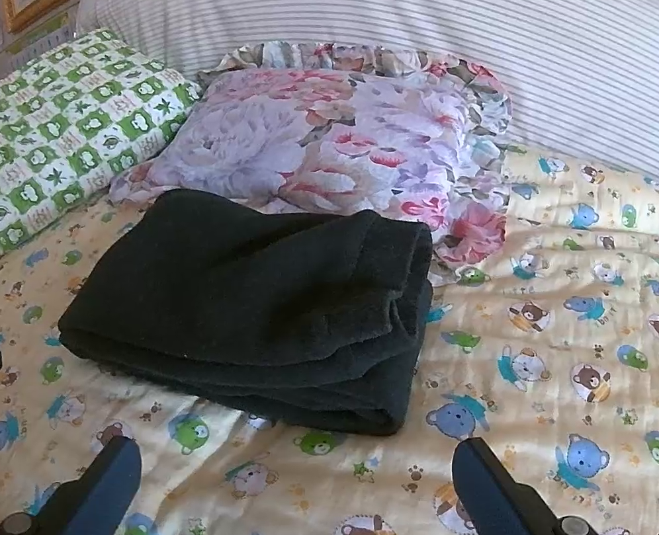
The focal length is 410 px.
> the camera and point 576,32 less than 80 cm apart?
Yes
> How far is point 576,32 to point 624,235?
25 cm
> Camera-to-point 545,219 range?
38 cm
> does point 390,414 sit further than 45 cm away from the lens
No
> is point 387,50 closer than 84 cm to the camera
Yes
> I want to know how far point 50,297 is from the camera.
33 cm
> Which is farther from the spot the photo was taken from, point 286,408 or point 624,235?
Point 624,235
